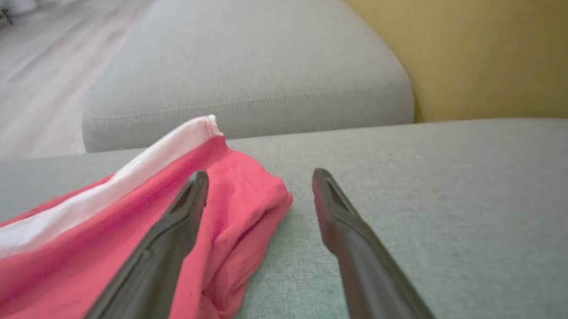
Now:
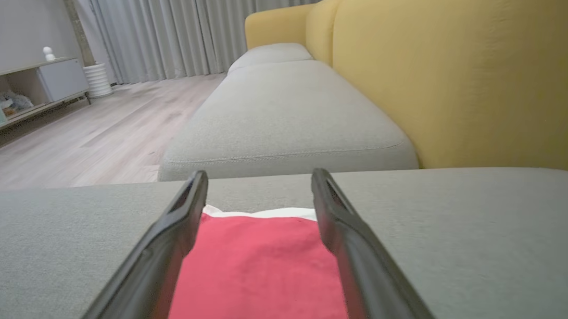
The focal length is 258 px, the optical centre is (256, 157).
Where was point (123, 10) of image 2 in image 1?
out of view
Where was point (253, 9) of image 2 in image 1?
out of view
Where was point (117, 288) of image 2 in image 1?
on the gripper
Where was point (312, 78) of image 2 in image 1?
out of view
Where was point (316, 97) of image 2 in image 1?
[289, 11]
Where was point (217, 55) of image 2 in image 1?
out of view
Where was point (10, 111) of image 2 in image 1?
out of view
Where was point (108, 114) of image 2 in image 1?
[35, 37]
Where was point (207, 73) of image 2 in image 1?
out of view
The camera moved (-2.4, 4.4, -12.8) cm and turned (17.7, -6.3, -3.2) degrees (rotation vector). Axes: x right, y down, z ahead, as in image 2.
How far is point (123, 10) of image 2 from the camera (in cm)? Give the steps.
In image 1: out of view, so can't triangulate
Depth by eye ~ 327.0 cm
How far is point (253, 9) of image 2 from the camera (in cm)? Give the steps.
In image 1: out of view, so can't triangulate
Depth by eye ~ 319.9 cm
